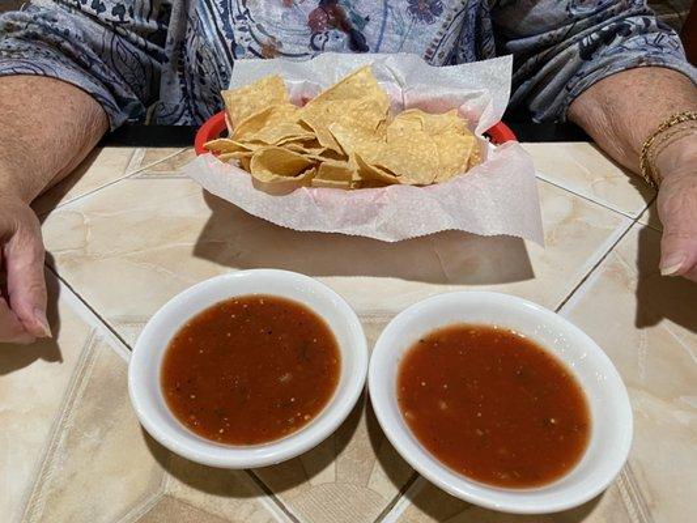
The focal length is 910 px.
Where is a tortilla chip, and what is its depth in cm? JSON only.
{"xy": [347, 107], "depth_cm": 63.1}
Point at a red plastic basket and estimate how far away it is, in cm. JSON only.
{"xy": [220, 127], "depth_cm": 66.6}
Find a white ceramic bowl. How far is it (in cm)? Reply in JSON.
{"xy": [551, 339], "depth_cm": 50.5}
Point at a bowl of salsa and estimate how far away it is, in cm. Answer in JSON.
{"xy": [500, 402], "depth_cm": 47.8}
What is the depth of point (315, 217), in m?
0.586
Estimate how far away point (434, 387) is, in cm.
48.4
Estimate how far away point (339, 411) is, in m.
0.464
